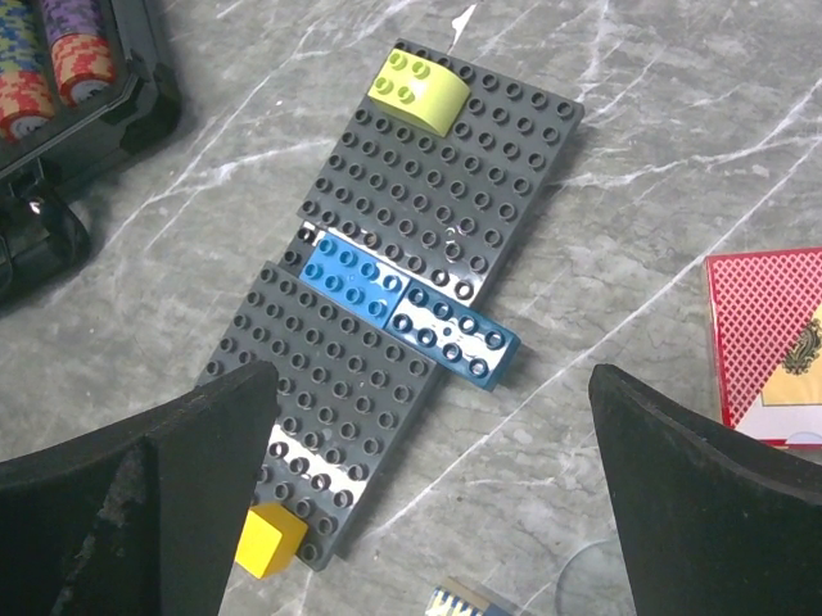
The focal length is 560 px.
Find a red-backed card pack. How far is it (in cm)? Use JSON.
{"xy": [799, 379], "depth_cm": 24.7}
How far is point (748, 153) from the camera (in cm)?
29.3
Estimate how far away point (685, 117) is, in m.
0.31
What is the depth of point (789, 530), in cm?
6.2
